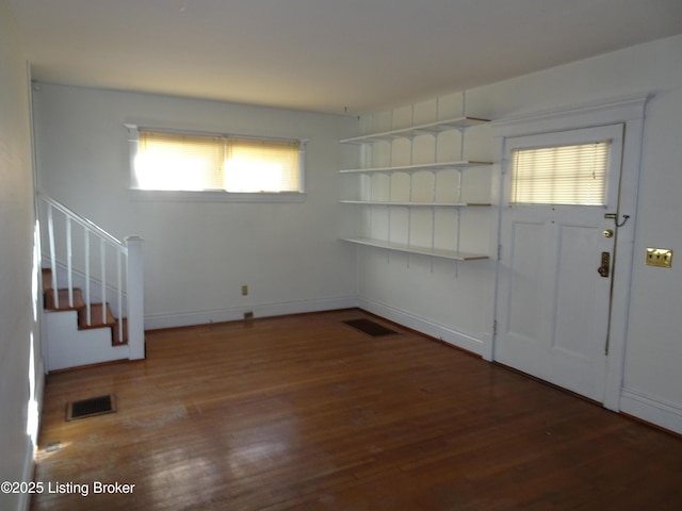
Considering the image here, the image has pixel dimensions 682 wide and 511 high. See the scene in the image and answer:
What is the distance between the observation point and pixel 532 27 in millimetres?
2795

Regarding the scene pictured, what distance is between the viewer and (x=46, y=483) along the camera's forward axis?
2.39m

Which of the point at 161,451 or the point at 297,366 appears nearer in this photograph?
the point at 161,451

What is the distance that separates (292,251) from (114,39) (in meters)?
3.23

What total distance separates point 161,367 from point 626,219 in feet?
12.6

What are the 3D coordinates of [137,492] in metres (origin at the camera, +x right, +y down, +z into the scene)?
(-1.02, 1.19, 2.34)

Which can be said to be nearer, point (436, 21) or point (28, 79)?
point (436, 21)

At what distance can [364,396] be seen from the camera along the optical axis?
3525 mm

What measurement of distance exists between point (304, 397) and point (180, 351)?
161cm

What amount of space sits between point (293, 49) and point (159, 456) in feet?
9.05

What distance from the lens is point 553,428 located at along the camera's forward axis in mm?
3082

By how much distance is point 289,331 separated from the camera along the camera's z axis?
523cm

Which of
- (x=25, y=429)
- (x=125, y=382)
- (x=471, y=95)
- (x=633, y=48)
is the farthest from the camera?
(x=471, y=95)

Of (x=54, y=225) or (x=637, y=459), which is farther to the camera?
(x=54, y=225)

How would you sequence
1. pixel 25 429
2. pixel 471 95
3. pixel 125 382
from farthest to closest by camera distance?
pixel 471 95 → pixel 125 382 → pixel 25 429

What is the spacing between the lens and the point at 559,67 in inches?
143

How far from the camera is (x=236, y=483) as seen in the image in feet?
7.95

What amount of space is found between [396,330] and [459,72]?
2.83 metres

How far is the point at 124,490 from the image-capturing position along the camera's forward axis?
237cm

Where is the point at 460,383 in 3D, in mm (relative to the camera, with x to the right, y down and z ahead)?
(980, 1049, 3809)

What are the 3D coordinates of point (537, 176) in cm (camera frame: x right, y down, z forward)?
(163, -66, 386)

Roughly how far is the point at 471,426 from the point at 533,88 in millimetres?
2732

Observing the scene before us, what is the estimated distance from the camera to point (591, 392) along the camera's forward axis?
350cm
